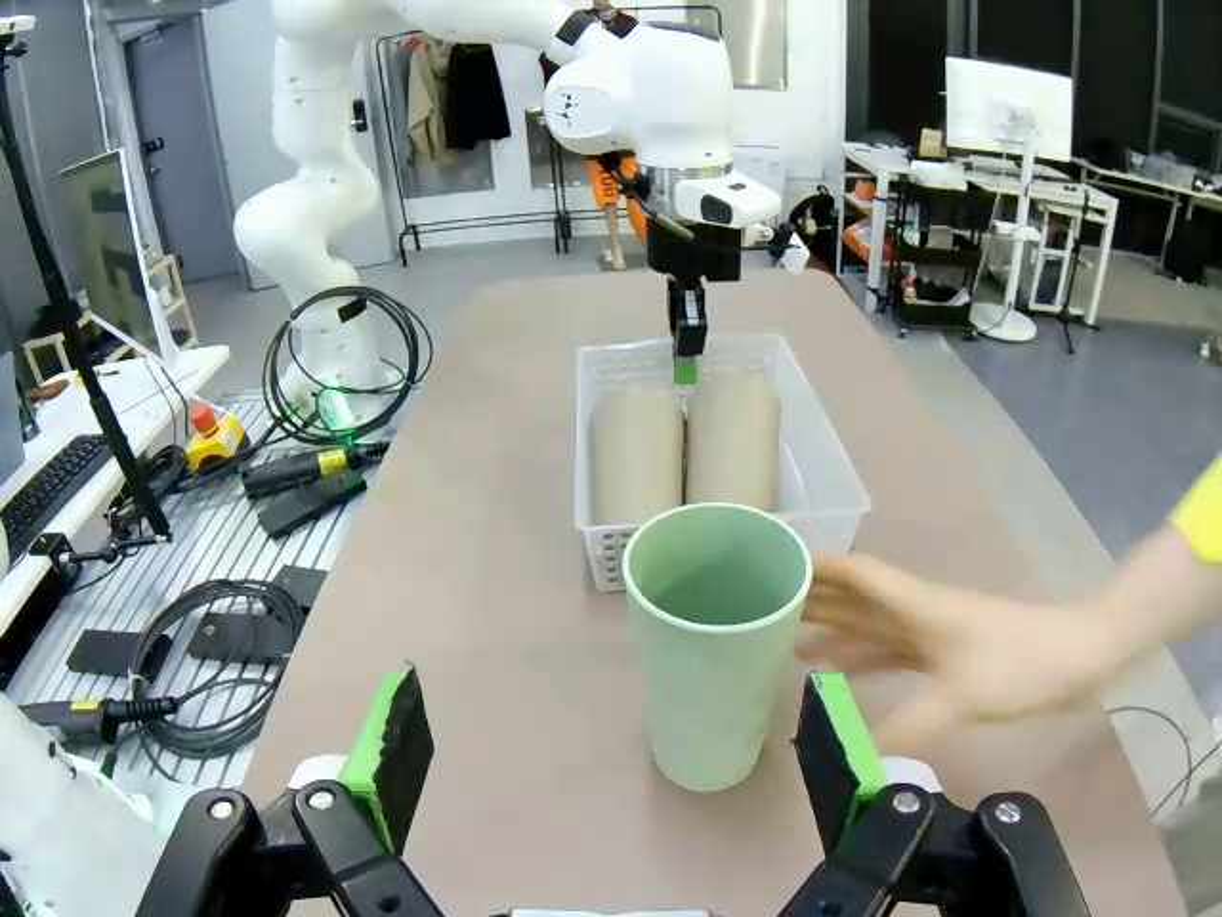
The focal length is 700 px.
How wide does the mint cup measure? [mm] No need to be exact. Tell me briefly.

Close to 72 mm.

